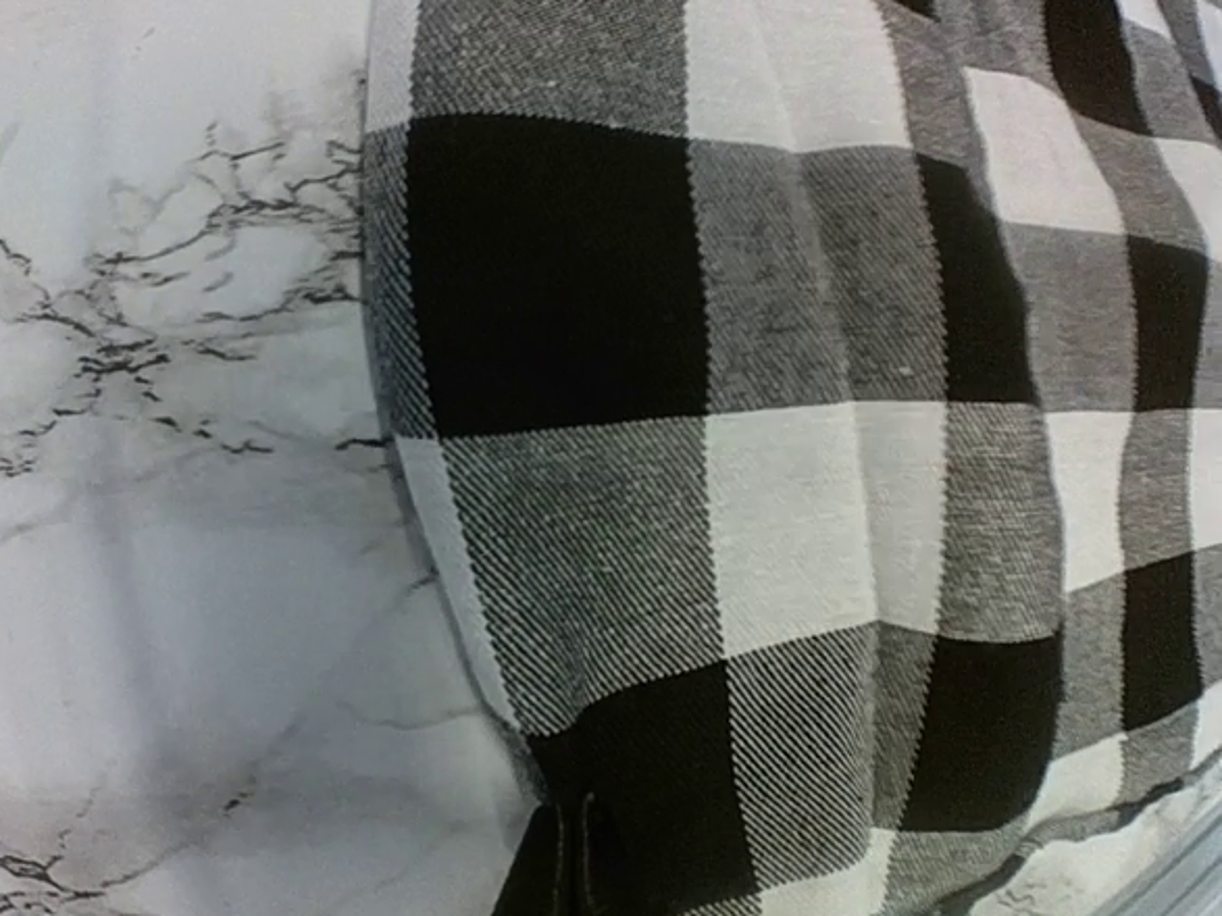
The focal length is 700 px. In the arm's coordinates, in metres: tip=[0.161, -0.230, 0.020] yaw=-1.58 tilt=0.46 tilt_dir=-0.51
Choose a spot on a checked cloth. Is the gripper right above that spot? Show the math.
Checked cloth: pixel (794, 280)
Where the gripper would land: (556, 796)
Offset right in the picture ≈ 0.035 m
Offset up in the picture ≈ 0.080 m
Picture right, in the arm's axes = (cos(yaw), sin(yaw)) = (cos(-1.58), sin(-1.58)) = (-0.009, -1.000)
Picture up, in the arm's axes = (-sin(yaw), cos(yaw)) = (1.000, -0.009)
Move = offset right * picture right + offset up * picture up = 0.035 * (-0.009, -1.000) + 0.080 * (1.000, -0.009) = (0.080, -0.036) m
Target = tip + move = (0.161, -0.230) + (0.080, -0.036) = (0.241, -0.266) m
Distance to move = sqrt(0.080^2 + (-0.036)^2) = 0.088 m
Lined up (within 0.02 m)? 0.088 >= 0.02, so no
